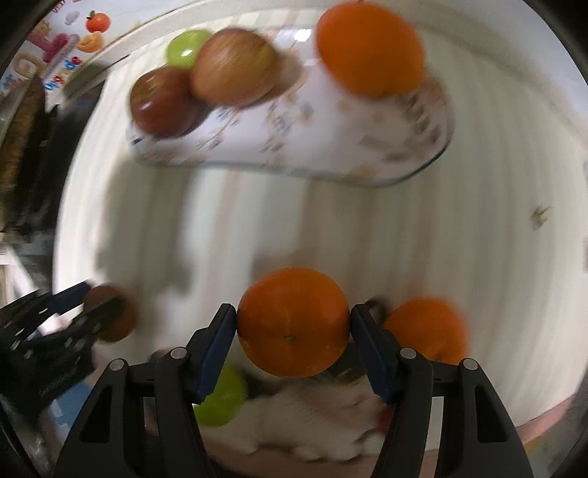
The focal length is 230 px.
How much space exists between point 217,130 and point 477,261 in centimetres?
22.7

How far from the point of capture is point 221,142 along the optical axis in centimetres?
15.2

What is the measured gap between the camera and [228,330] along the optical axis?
3.85 inches

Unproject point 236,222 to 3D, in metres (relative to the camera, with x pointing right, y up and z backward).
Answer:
(-0.040, 0.019, -0.157)

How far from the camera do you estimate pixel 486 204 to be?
0.130m

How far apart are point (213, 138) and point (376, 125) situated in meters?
0.123

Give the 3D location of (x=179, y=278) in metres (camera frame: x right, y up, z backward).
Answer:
(-0.089, -0.023, -0.163)

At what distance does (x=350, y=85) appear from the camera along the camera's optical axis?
11.5 centimetres

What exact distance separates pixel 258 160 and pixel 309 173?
0.038 m

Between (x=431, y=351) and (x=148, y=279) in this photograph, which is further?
(x=148, y=279)

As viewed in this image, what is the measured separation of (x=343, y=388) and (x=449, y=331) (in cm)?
8.8

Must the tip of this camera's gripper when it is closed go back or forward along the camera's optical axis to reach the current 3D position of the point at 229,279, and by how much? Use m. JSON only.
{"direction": "forward", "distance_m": 0.027}

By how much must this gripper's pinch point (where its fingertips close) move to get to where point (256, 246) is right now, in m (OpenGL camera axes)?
(-0.026, 0.039, -0.025)

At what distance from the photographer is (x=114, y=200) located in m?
0.179

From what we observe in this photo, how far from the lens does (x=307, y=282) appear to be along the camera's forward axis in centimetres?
10.5

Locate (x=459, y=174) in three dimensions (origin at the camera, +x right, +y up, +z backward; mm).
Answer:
(130, 58, -135)

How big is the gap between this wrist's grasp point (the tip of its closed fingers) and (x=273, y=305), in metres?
0.033

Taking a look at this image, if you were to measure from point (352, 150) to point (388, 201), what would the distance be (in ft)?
0.138

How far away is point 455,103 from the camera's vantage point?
0.134m

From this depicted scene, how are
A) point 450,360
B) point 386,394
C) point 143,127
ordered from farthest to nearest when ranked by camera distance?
1. point 143,127
2. point 450,360
3. point 386,394

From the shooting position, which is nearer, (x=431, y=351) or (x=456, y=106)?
(x=431, y=351)

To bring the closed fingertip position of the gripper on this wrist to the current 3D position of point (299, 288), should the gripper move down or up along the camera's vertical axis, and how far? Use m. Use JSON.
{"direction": "up", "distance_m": 0.019}

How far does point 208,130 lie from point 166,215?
0.078m

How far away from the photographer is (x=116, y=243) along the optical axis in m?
0.176

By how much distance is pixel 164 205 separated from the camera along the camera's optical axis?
0.167 meters

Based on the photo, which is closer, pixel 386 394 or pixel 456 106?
pixel 386 394

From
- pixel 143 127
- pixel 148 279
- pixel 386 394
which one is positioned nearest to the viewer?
pixel 386 394
